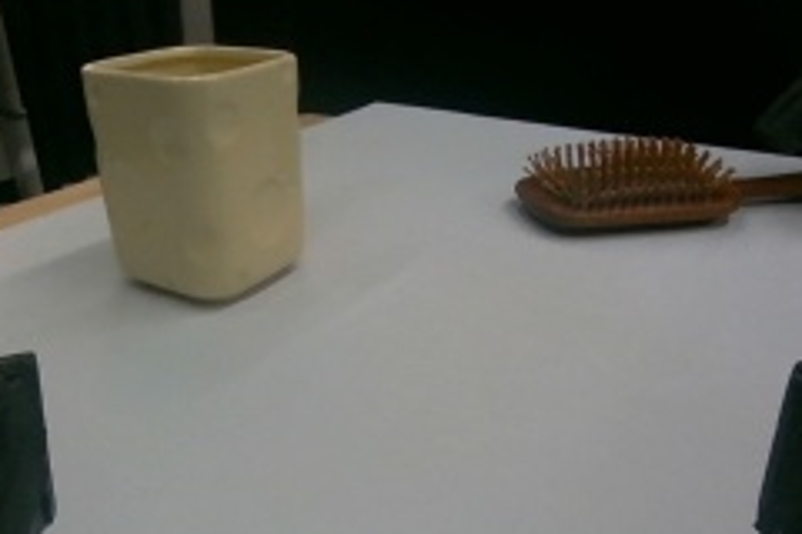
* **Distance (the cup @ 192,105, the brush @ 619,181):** 28 cm
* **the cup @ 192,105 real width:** 10 cm
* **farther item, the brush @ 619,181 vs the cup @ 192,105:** The brush
